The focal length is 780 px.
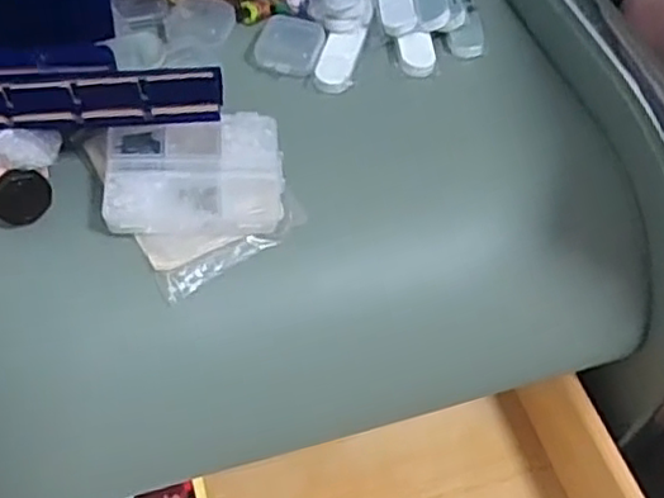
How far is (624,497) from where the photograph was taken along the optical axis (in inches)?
17.23

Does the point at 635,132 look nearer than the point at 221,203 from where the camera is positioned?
No

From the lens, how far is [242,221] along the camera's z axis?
35.9 cm

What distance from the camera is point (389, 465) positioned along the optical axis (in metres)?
0.502

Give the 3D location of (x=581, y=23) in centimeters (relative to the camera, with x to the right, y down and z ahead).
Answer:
(13.9, -12.6, 44.4)

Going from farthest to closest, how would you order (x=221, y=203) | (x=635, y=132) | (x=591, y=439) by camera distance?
1. (x=591, y=439)
2. (x=635, y=132)
3. (x=221, y=203)

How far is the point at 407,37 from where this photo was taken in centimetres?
45.0

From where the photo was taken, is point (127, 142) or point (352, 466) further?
point (352, 466)

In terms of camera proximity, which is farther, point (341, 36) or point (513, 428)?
point (513, 428)

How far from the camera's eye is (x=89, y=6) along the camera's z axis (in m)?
0.406

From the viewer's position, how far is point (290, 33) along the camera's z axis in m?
0.439

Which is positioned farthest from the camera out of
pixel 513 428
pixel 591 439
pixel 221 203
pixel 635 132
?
pixel 513 428

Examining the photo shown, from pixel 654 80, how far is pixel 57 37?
318 millimetres

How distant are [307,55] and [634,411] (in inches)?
10.91

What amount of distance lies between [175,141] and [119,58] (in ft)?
0.182

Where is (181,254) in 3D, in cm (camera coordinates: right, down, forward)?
(-6.9, 0.2, 35.6)

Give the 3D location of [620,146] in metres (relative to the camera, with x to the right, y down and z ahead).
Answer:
(0.152, -0.054, 0.420)

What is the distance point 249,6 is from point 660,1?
0.240 metres

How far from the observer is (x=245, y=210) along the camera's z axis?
360mm

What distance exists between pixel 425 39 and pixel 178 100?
16.4 centimetres

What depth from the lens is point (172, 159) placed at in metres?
0.366

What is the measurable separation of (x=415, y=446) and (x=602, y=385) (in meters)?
0.125

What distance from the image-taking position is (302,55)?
42.6 centimetres
